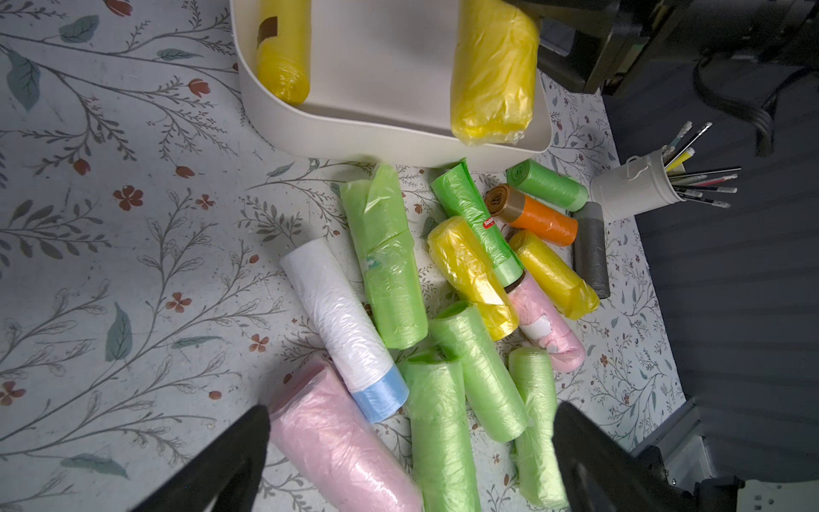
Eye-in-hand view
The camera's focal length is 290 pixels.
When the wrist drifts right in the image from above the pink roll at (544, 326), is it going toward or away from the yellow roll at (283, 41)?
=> away from
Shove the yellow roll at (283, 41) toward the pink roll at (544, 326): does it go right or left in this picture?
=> right
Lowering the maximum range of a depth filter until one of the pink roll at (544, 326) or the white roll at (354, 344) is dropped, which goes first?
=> the pink roll
